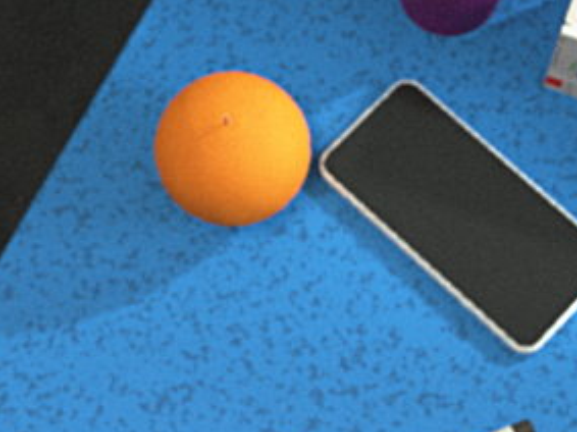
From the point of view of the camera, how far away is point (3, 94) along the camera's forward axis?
5.205 ft

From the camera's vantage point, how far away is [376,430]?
793mm

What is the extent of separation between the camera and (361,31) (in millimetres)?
862

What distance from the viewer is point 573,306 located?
801mm

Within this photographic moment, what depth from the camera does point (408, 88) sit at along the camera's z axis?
84.2 cm

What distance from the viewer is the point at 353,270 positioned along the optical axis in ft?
2.689
